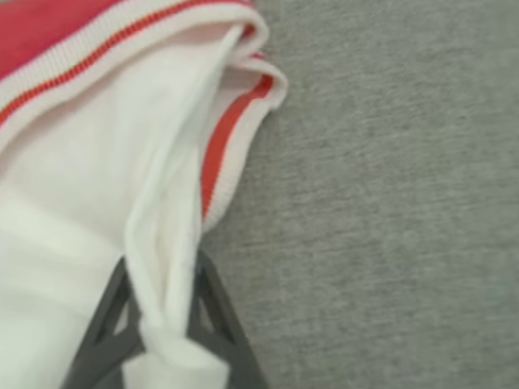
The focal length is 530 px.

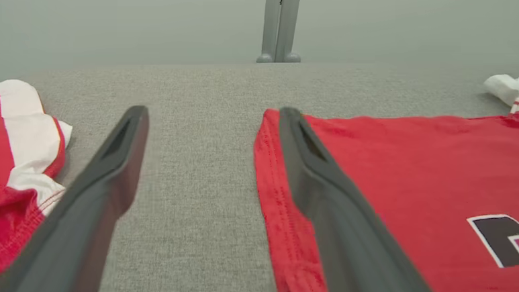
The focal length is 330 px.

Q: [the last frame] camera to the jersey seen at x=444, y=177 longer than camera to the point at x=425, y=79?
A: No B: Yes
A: A: No
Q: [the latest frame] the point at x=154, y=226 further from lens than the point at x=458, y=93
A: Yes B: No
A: B: No
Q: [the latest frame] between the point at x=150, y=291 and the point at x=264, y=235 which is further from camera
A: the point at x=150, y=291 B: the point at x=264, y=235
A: B: the point at x=264, y=235
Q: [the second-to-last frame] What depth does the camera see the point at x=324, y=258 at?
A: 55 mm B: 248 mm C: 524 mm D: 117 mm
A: D: 117 mm
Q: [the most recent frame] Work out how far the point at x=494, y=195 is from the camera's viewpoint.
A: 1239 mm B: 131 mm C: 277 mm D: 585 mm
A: C: 277 mm
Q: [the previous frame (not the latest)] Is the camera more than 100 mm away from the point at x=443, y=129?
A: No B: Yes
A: B: Yes
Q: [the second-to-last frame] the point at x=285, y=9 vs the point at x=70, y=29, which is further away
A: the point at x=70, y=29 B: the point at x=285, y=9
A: B: the point at x=285, y=9
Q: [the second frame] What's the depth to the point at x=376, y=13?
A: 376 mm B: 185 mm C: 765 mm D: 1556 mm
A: C: 765 mm
